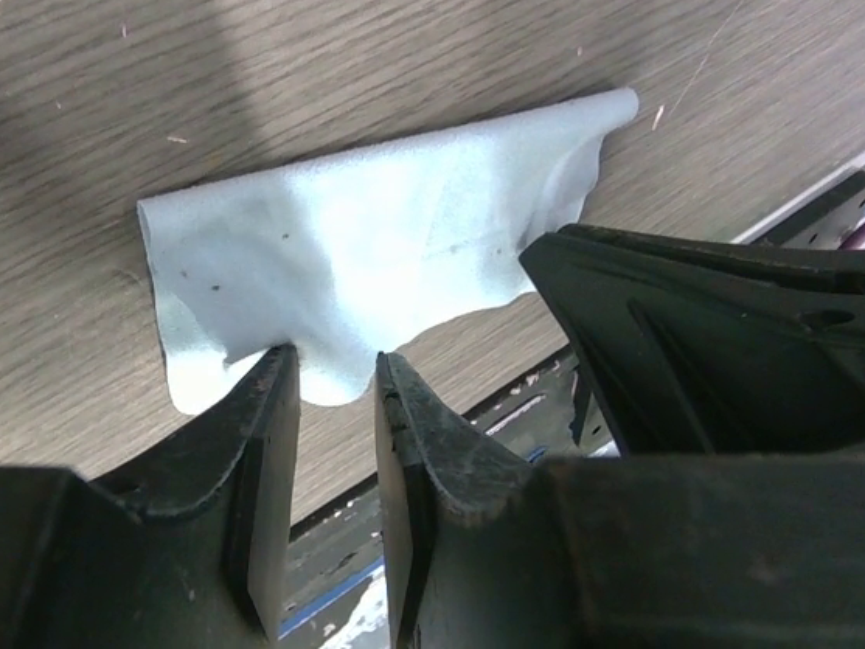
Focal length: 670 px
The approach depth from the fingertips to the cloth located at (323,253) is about 0.023 m.
